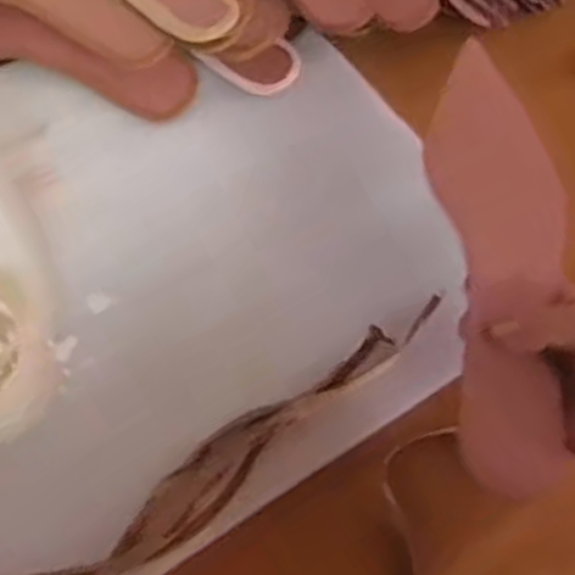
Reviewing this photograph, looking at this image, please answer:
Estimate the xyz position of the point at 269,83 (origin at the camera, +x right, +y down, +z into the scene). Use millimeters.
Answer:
(-13, -147, 575)

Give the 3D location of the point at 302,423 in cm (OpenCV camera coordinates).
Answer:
(0.9, 7.6, 44.9)

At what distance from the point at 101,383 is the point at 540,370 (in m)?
0.261

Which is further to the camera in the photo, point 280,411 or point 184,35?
point 184,35

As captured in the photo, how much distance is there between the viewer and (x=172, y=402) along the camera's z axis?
1.695 ft

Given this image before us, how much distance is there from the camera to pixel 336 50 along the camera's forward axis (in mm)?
594

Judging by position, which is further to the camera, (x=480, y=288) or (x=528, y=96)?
(x=528, y=96)

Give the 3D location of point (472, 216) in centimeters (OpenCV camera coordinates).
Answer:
(9.8, -3.8, 41.7)

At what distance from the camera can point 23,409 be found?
0.465m

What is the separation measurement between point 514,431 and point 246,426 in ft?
0.483

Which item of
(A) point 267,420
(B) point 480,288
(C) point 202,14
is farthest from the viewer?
(C) point 202,14

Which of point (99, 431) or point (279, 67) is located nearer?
point (99, 431)

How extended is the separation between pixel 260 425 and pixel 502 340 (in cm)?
14.3

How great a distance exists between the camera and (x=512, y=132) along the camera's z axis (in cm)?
43.9

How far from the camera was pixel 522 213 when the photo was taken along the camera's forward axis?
1.370 feet

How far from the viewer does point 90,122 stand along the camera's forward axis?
1.849 ft

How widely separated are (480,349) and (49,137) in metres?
0.332

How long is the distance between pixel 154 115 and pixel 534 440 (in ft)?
1.110

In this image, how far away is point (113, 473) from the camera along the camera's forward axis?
0.495 m

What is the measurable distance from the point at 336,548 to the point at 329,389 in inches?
3.46

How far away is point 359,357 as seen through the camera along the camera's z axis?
47.0 centimetres

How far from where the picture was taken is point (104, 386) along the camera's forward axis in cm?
49.9

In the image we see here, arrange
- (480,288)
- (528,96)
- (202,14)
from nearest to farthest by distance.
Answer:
(480,288) < (202,14) < (528,96)
